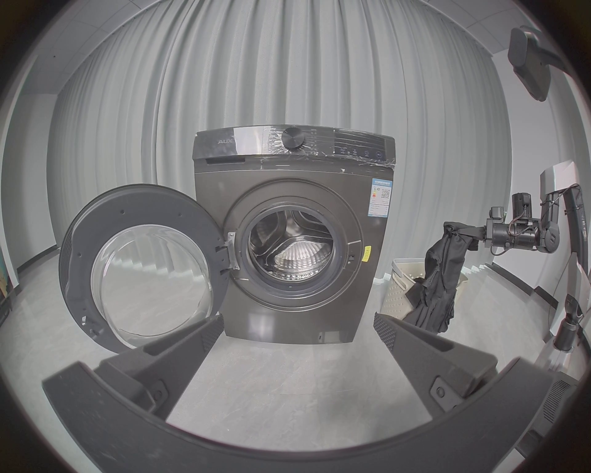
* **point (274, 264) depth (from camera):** 82.2 centimeters
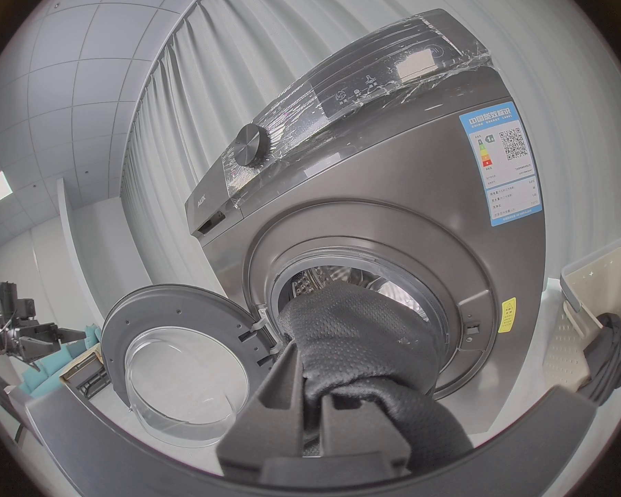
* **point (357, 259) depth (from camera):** 22.4 centimeters
